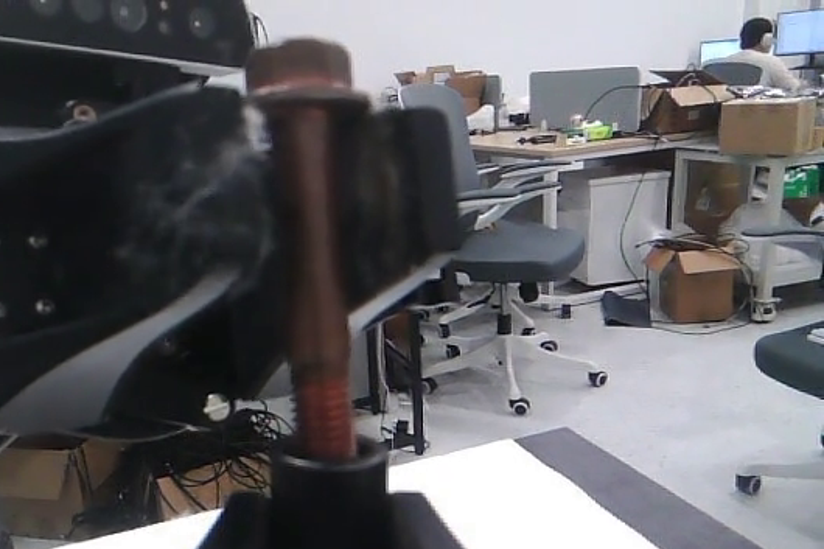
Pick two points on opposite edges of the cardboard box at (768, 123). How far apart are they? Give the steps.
Real span ≈ 20.4 cm
Edges: (768, 100), (768, 154)
Span in pixels = 154 − 100 = 54 px
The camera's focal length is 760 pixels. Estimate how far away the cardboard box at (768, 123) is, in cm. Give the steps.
Depth = focal length × real span / span in pixels = 760 × 20.4 / 54 = 287.1 cm
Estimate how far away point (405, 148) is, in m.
0.108
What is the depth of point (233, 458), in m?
2.060
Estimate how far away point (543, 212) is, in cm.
340.6
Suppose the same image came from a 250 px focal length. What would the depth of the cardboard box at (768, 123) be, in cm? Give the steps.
Depth = focal length × real span / span in pixels = 250 × 20.4 / 54 = 94.4 cm
